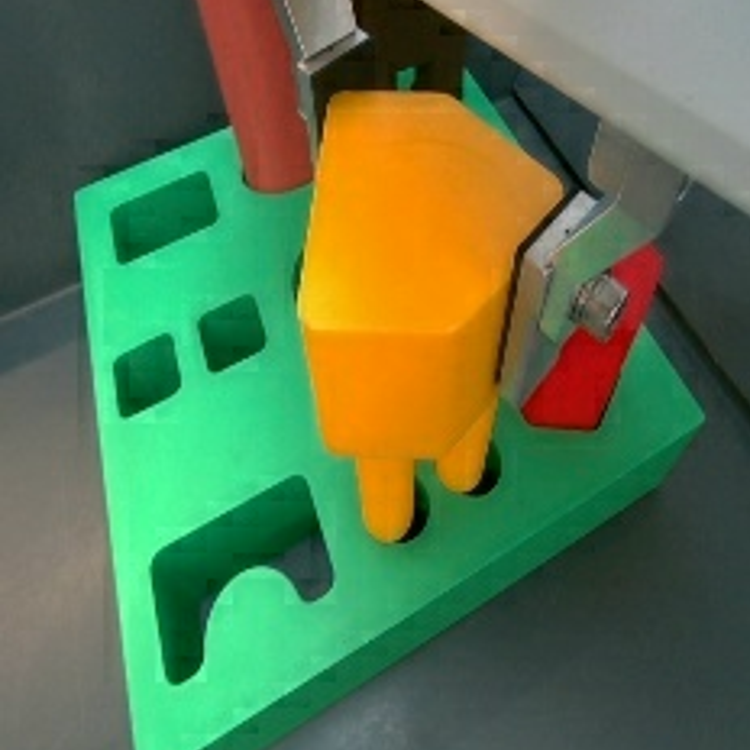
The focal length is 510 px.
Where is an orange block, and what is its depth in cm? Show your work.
Location: (421, 214)
Edges: (301, 295), (498, 334)
Size in the image = sqrt((498 - 301)**2 + (334 - 295)**2) = 201 px
Actual size ~ 4.8 cm
Distance = focal length * actual size / size in the image = 510 * 4.8 / 201 = 12.2 cm
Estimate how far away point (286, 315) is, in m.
0.232
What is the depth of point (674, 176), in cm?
8.9
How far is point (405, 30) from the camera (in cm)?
25.5
